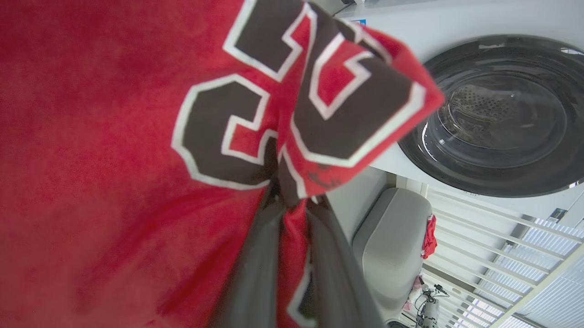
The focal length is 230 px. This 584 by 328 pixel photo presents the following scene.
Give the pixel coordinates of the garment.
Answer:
[91,159]

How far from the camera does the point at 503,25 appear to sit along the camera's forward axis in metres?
0.428

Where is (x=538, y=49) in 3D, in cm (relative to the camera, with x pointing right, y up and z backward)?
(47.2, 21.3, -39.7)

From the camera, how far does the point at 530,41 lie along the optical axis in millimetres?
399

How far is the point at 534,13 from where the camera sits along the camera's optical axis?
38.9cm

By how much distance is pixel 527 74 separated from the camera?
0.430m

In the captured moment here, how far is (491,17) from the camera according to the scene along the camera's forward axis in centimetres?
43.1

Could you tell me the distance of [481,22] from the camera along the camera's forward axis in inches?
17.11

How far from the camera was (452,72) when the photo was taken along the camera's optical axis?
50.2 centimetres

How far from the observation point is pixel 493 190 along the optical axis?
0.595 meters

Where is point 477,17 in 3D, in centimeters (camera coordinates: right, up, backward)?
(37.8, 29.2, -43.3)
